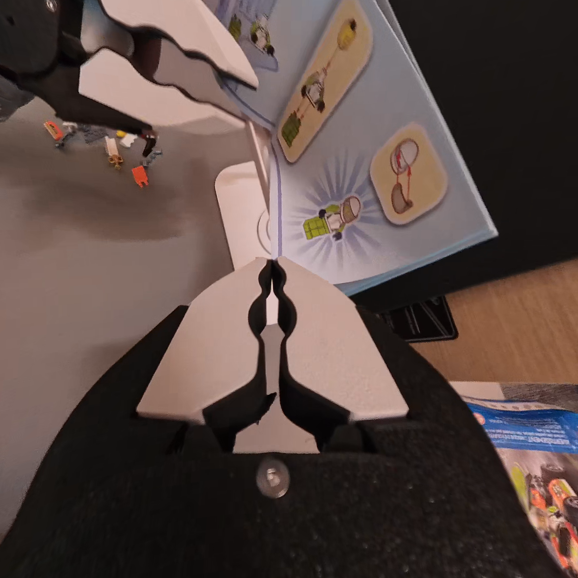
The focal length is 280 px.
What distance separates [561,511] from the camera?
0.958 ft

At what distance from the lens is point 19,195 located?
361 mm

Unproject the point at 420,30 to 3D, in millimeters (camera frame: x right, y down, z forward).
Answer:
(50, -99, 108)

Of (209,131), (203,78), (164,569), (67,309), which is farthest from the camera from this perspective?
(203,78)

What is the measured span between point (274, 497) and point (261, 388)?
0.030 metres

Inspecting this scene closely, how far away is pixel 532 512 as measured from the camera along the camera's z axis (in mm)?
290

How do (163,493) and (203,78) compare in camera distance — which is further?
(203,78)

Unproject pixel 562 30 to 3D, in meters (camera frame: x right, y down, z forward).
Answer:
(0.074, -0.070, 0.079)

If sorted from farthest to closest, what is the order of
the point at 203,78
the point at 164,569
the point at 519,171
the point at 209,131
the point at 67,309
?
the point at 203,78
the point at 67,309
the point at 209,131
the point at 519,171
the point at 164,569

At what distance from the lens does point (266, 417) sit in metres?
0.333

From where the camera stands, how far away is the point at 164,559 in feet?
0.135

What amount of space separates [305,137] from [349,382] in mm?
152

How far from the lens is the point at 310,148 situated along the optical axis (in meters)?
0.168

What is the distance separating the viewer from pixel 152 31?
0.141m

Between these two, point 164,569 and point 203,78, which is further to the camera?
point 203,78

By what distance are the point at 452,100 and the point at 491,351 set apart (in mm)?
93

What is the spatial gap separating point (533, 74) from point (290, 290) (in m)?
0.097

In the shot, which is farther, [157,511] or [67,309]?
[67,309]

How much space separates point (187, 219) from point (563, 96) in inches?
14.32

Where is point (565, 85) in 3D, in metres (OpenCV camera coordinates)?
(0.075, -0.056, 0.081)

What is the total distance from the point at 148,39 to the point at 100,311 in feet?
0.956

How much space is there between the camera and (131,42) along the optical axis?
0.551 ft

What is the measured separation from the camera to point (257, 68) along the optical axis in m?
0.185
